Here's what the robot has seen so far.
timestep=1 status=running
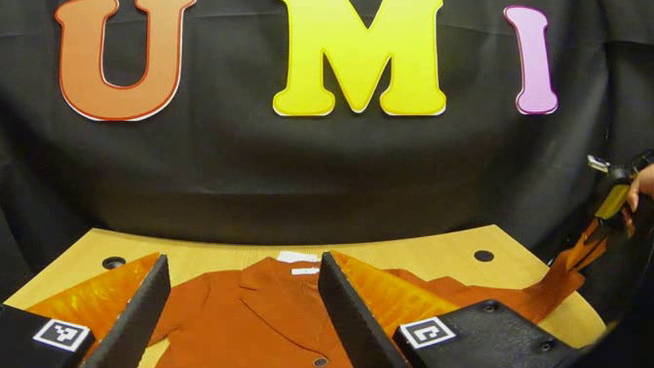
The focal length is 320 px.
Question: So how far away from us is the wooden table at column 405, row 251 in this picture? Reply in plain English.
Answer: That's 0.700 metres.

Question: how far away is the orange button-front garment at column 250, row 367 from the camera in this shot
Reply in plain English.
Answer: It's roughly 0.350 metres from the lens.

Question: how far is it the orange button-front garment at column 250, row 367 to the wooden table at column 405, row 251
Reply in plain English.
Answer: It's about 0.454 metres.

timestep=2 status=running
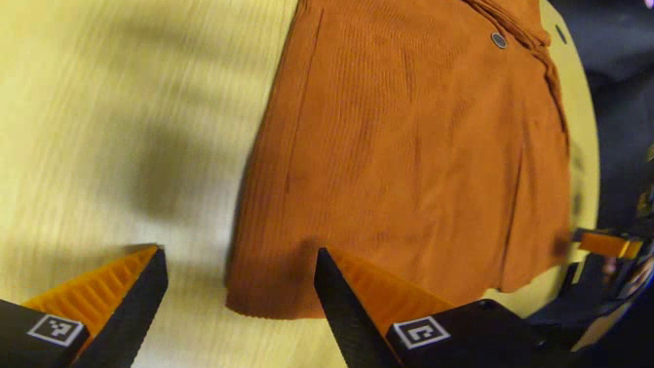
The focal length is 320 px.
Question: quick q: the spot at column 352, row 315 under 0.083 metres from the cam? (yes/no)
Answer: No.

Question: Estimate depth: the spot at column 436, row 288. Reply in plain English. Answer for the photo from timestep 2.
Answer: About 0.194 metres.

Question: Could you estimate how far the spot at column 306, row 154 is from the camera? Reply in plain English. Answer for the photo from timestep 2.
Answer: That's 0.159 metres.

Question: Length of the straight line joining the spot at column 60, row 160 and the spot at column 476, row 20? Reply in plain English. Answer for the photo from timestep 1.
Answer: They're about 0.958 metres apart.

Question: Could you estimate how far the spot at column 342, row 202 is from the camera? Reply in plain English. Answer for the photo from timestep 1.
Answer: It's 0.646 metres away.

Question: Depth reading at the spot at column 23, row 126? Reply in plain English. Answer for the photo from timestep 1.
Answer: I'd say 0.414 metres.

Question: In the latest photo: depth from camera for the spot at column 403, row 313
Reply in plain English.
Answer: The camera is 0.098 metres from the spot at column 403, row 313.

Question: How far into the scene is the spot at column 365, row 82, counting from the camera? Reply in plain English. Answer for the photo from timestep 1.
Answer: The depth is 0.526 metres.

